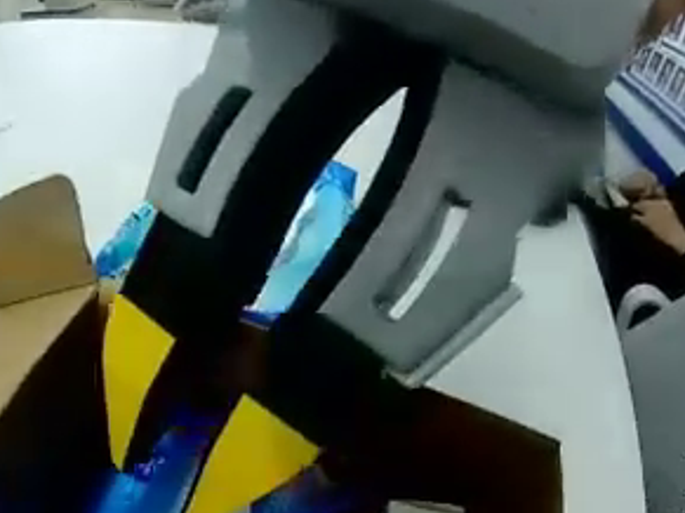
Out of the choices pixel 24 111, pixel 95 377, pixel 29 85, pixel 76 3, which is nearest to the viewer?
pixel 95 377

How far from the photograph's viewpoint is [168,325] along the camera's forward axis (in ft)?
0.34

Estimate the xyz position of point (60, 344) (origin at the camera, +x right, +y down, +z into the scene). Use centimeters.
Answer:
(-7.8, 2.1, 12.1)

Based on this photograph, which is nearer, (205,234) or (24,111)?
(205,234)

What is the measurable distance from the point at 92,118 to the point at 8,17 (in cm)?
344.2

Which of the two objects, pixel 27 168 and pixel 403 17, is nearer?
pixel 403 17

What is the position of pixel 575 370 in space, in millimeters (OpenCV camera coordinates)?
(161, 66, 307)

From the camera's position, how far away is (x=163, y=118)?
17.17 inches

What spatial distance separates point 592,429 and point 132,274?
28.0cm

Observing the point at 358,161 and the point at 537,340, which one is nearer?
the point at 537,340

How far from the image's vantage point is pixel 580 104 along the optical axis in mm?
77

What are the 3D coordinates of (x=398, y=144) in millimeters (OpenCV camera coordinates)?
(12, -23, 98)

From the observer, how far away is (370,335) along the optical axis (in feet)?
0.31

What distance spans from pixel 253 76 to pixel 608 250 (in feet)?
3.32

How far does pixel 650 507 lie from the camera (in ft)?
0.84

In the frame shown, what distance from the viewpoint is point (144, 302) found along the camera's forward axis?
4.18 inches

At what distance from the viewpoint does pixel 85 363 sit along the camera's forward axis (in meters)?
0.13

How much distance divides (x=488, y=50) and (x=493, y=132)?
0.63 inches

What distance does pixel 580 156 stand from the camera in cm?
8.4

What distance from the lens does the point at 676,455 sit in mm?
267

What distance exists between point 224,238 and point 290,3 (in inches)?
2.11

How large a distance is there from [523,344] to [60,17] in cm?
435.2

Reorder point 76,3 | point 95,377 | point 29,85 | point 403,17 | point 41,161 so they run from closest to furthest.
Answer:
point 403,17
point 95,377
point 41,161
point 29,85
point 76,3
